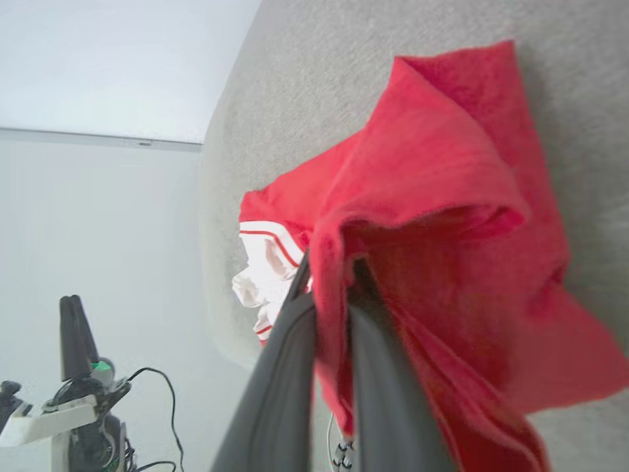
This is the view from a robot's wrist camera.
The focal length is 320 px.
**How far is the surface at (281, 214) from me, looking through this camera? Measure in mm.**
around 306 millimeters

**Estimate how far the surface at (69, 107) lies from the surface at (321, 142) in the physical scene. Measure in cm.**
around 89.3 centimeters

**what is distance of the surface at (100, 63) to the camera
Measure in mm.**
around 693 millimeters

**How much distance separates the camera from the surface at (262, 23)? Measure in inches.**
around 14.6 inches

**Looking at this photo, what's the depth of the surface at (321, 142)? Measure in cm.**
around 25.2 centimeters

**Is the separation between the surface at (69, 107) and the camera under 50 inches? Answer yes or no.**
yes

